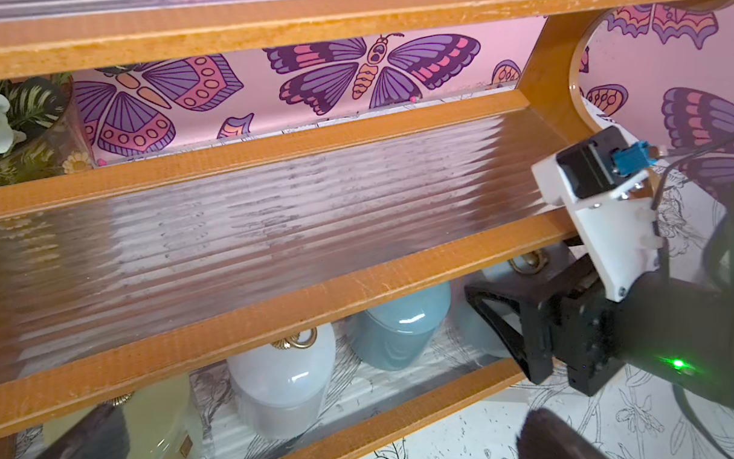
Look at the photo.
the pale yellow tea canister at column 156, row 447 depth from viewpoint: 22 cm
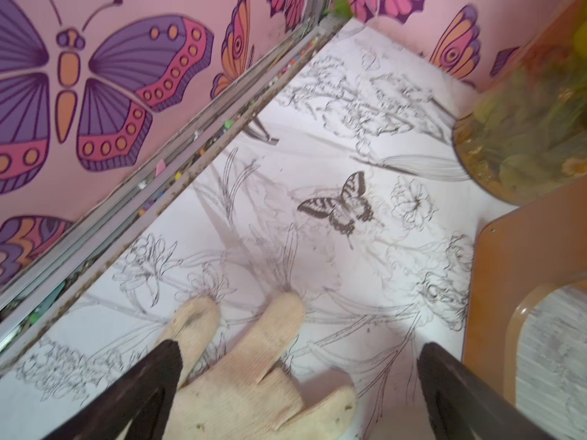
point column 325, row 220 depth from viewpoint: 25 cm
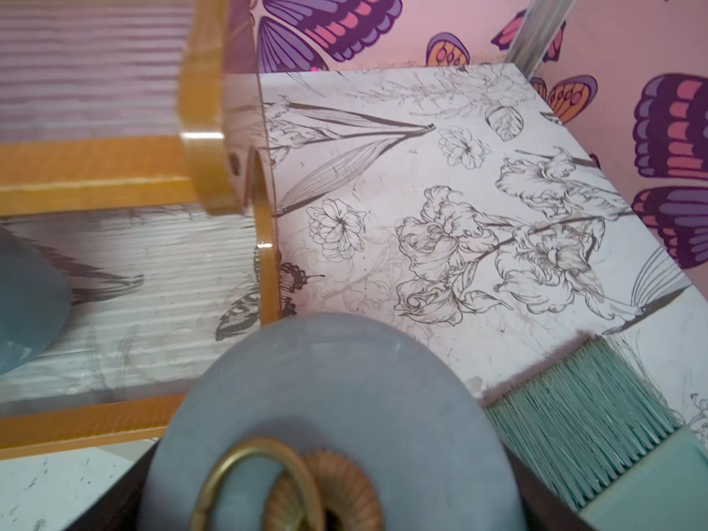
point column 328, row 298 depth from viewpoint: 24 cm
